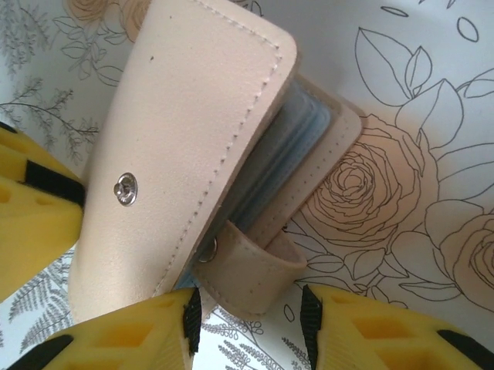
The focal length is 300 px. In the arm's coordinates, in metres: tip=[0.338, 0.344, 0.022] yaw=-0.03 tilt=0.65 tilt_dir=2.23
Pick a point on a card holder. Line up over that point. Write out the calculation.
Card holder: pixel (185, 139)
Spot straight below the gripper: (253, 299)
Error right in the image ≈ -0.002 m
Error up in the image ≈ 0.045 m
Image right, in the arm's axes = (cos(yaw), sin(yaw)) = (cos(-0.03), sin(-0.03)) = (1.000, -0.030)
Image up, in the arm's axes = (-sin(yaw), cos(yaw)) = (0.030, 1.000)
Move = error right × image right + error up × image up = -0.002 × (1.000, -0.030) + 0.045 × (0.030, 1.000) = (-0.001, 0.045) m
New position = tip + move = (0.338, 0.344) + (-0.001, 0.045) = (0.337, 0.389) m
Distance to move = √((-0.001)² + 0.045²) = 0.045 m
Lined up to begin with (within 0.02 m)? 0.045 ≥ 0.02, so no
